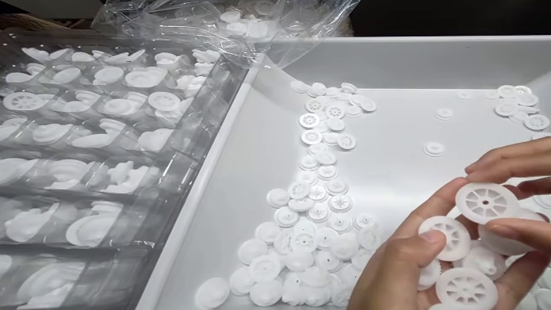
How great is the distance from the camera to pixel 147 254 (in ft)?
0.754

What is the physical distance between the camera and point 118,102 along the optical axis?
0.296m

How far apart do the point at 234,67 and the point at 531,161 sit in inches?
13.05

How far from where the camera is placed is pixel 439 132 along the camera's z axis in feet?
0.986

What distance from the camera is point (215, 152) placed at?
0.277 metres

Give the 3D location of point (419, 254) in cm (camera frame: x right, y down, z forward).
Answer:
(6.3, 5.8, 10.6)

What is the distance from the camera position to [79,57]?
36.3 centimetres

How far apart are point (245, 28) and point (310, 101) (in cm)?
15.1

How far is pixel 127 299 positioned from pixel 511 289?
9.40 inches

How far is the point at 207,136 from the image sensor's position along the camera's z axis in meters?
0.288

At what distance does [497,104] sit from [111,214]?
46.4cm

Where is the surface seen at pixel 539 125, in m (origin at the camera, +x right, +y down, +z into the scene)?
(0.351, -0.051, 0.266)

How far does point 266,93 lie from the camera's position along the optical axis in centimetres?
34.1

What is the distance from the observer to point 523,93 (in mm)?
292

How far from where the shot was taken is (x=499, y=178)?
0.107 m

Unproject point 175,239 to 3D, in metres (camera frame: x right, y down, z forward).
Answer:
(-0.074, 0.086, 0.234)
